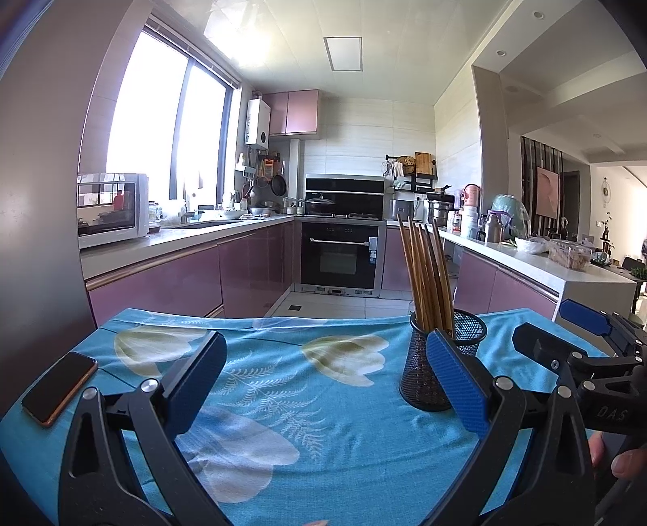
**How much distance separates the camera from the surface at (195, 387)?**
about 7.7 cm

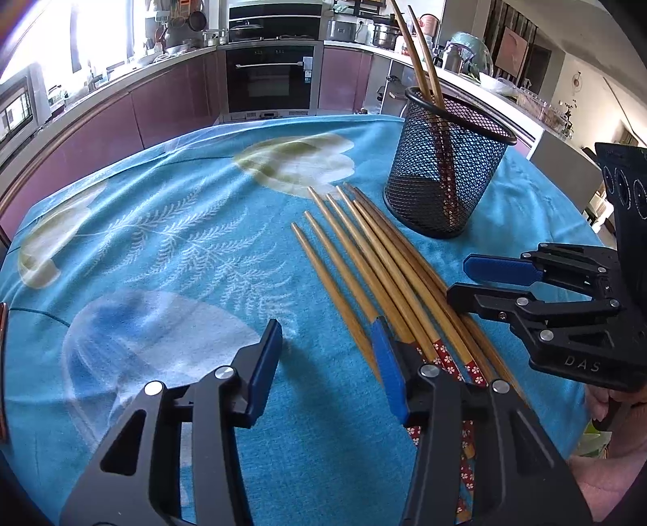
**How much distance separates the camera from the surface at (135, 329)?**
about 11.3 cm

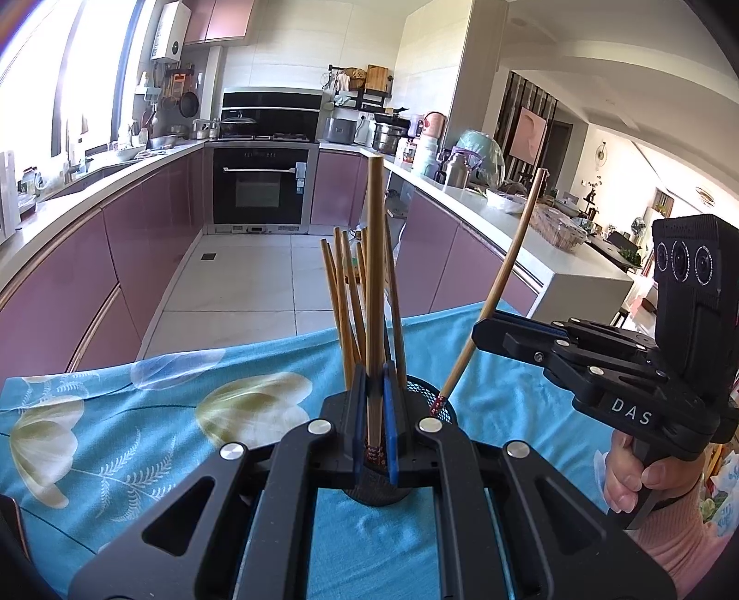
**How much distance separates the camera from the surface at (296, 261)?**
about 198.4 cm

